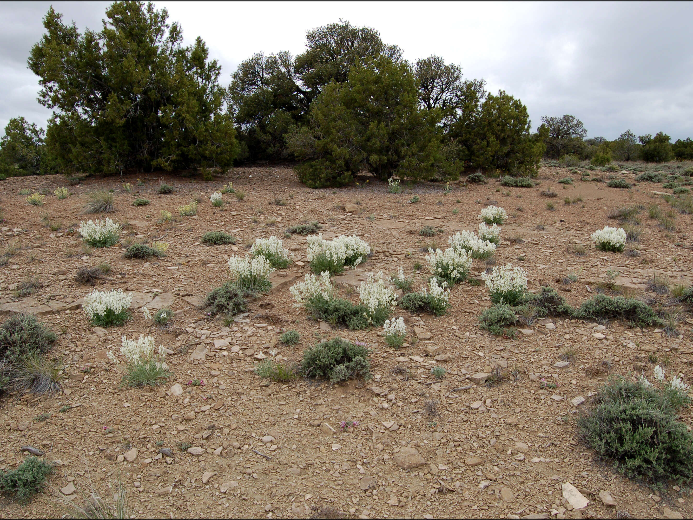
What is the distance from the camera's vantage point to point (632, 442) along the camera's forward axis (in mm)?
2828

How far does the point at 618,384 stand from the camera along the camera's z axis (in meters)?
3.40

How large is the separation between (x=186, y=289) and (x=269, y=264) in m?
1.21

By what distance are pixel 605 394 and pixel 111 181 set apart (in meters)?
15.1

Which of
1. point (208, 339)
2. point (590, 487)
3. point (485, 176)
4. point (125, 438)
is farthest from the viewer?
point (485, 176)

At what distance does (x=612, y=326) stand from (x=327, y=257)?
148 inches

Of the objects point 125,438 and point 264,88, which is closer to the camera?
point 125,438

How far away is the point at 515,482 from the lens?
9.19ft

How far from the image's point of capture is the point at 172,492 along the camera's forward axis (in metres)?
2.79

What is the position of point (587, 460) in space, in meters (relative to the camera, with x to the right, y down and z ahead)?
(1.74, 1.45, 2.94)

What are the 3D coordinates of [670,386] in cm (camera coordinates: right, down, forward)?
(268, 104, 336)

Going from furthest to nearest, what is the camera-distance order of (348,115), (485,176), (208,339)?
(485,176), (348,115), (208,339)

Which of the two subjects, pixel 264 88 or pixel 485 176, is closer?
pixel 485 176

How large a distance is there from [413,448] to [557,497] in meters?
0.99

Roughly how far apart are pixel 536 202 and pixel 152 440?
459 inches

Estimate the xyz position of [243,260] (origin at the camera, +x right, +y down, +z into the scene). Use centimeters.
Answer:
(-149, 1, 583)

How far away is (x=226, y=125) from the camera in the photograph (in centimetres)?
1471

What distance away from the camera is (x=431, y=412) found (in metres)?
3.44

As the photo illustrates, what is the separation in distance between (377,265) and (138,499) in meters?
4.65

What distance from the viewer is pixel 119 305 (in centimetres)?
474

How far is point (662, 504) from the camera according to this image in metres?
2.57

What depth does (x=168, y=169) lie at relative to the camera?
14.5m

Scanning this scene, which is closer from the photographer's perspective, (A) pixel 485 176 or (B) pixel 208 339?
(B) pixel 208 339
